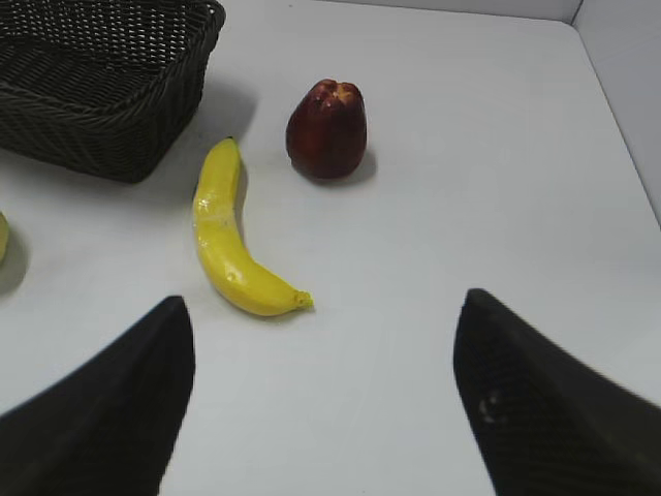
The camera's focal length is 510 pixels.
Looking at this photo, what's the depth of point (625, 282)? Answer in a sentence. Looking through the camera, point (625, 282) is about 415 mm away.
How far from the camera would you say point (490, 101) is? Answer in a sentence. Point (490, 101) is at a depth of 551 mm.
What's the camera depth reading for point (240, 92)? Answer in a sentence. The depth at point (240, 92) is 533 mm.
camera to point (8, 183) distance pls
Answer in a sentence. The camera is separated from point (8, 183) by 438 mm.
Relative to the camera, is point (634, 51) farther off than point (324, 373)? yep
